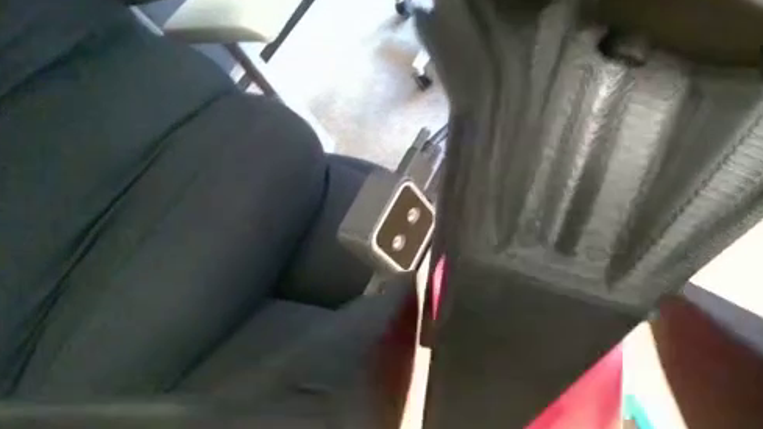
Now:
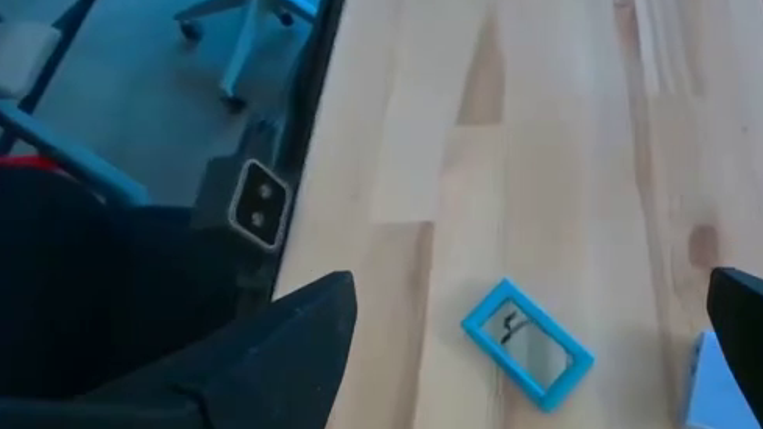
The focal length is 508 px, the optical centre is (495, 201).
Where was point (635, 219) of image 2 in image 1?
out of view
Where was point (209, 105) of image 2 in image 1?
[403, 78]
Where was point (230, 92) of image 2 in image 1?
[421, 71]
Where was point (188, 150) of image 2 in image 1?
[375, 115]
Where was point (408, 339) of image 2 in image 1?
hidden
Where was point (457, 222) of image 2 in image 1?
hidden
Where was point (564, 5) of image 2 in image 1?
out of view
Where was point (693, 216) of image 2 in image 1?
out of view
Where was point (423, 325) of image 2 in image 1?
hidden
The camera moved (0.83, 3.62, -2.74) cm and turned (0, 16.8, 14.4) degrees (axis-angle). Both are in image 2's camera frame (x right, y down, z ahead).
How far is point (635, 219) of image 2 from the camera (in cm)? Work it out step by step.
In image 1: out of view, so can't triangulate
Depth by eye ≈ 29.4 cm
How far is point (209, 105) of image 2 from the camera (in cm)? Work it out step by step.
In image 1: (403, 78)
Lens distortion: small
Without the rotation = (403, 78) rotated by (0, -16.8, -14.4) degrees = (204, 114)
Shift in y = 114 - 105 = 9 px, too small to triangulate
Depth by eye ≈ 147.9 cm
